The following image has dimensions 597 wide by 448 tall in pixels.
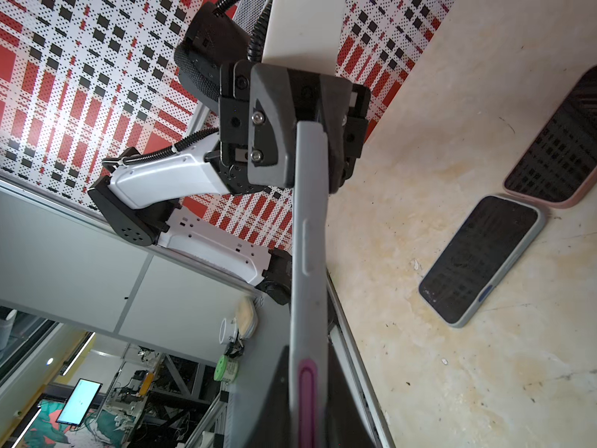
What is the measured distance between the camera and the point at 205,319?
3.217 feet

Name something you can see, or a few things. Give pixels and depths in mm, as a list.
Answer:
- pink case [579,131]: 248 mm
- grey-blue case [483,256]: 283 mm
- pink button [306,400]: 65 mm

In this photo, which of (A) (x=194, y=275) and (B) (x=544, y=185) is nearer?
(B) (x=544, y=185)

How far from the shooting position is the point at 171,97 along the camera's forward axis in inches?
25.87

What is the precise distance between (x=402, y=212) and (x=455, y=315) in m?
0.20

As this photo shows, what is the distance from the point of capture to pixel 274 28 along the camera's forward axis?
14.0cm

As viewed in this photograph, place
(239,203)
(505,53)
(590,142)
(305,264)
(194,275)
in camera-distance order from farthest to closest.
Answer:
1. (194,275)
2. (239,203)
3. (505,53)
4. (590,142)
5. (305,264)

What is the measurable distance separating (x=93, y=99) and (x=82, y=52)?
9.4 centimetres

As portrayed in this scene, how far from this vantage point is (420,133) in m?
0.50

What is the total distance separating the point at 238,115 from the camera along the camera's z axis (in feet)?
0.55

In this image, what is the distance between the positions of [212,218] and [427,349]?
2.214 ft

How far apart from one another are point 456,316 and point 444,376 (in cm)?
6.2

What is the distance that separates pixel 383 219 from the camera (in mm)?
485

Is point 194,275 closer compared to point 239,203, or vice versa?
point 239,203

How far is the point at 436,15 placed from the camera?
0.66 m

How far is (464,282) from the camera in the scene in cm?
29.1

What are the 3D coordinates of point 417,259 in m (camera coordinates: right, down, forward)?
(0.179, 0.049, 0.375)

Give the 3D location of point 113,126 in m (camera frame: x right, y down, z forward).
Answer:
(-0.488, -0.241, 0.666)
